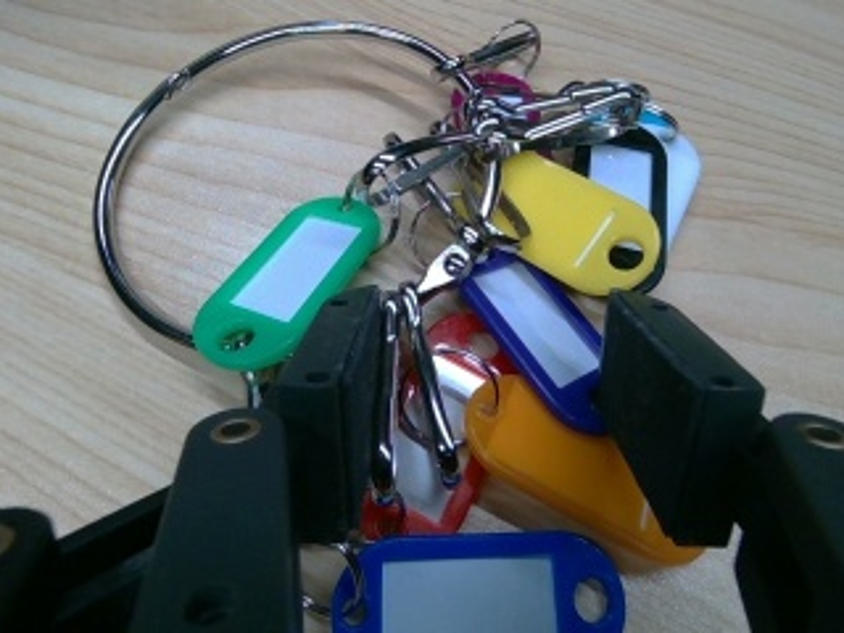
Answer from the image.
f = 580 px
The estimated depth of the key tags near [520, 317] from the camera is 11 centimetres.
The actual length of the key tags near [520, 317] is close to 3 centimetres.
